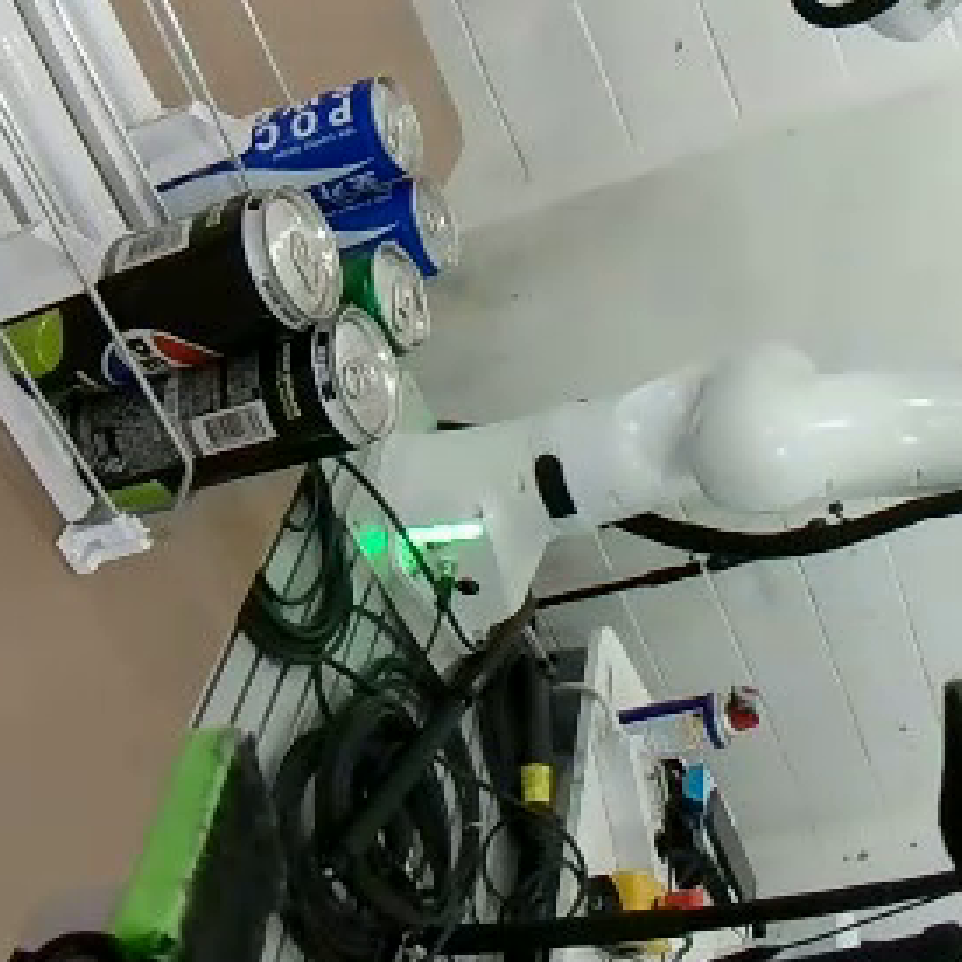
If a cloth were dragged sideways across the view toward the left, which would be the final one it met, the Pepsi can located at (194,288) or the blue can located at (411,215)? -> The Pepsi can.
In a list sorted by increasing x-coordinate, would an object exactly at the image centre come before or after the Pepsi can located at (194,288)? -> After.
